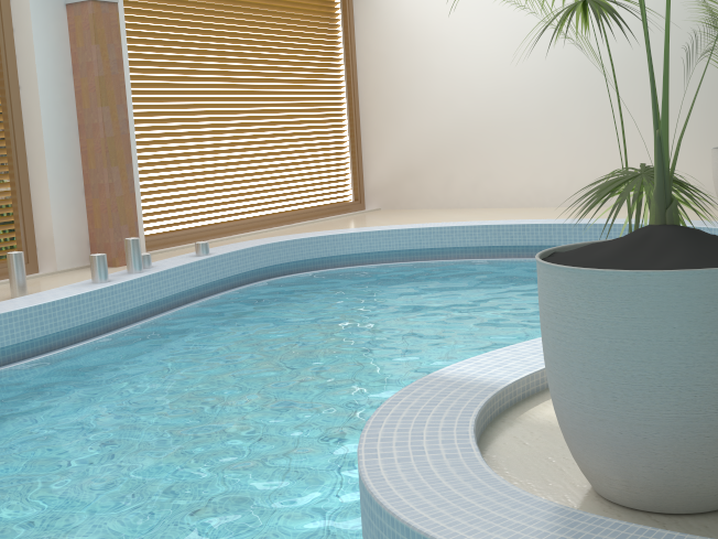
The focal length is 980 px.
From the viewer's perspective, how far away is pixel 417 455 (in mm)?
2787

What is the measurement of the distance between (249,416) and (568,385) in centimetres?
231

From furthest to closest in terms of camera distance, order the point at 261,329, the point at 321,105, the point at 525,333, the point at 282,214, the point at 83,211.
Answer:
1. the point at 321,105
2. the point at 282,214
3. the point at 83,211
4. the point at 261,329
5. the point at 525,333

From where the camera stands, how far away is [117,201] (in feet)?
27.0

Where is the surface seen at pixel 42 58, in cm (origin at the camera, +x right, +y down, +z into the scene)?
(-256, -170, 788)

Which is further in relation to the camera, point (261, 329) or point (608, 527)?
point (261, 329)

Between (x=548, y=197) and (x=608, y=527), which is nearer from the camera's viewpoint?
(x=608, y=527)

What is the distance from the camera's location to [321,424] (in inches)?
169

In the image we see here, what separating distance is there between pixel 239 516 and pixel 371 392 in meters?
1.55

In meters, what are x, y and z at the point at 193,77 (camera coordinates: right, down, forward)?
(-1.72, -1.99, 10.13)

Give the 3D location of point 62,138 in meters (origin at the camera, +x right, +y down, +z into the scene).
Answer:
(-2.46, -1.08, 8.08)

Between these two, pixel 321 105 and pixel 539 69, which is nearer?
pixel 539 69

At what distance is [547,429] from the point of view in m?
3.21

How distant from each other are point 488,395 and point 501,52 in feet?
28.4

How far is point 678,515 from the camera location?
8.07 ft

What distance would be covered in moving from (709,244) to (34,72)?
662cm

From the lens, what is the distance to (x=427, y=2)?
11798 millimetres

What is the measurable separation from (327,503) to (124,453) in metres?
1.10

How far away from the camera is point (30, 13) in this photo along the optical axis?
7783 mm

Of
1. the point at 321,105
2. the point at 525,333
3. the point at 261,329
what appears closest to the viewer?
the point at 525,333

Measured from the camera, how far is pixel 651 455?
7.75ft

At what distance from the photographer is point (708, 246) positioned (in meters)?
2.42

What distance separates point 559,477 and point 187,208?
25.7ft
